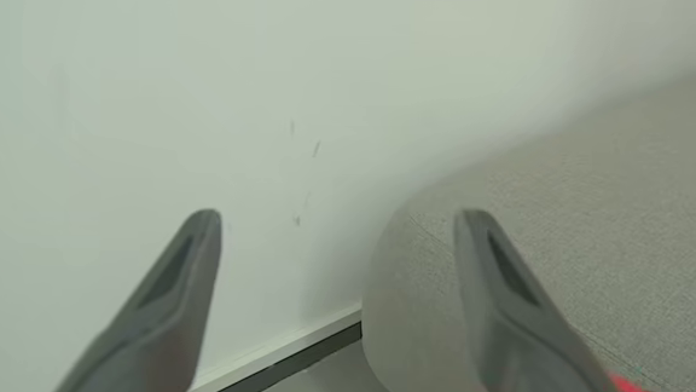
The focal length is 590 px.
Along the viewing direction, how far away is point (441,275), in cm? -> 56.9 cm
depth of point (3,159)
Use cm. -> 48.8 cm
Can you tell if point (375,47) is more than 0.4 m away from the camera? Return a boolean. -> True
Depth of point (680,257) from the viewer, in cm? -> 51.8 cm
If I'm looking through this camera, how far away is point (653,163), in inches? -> 26.0 in
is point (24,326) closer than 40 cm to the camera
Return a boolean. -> False
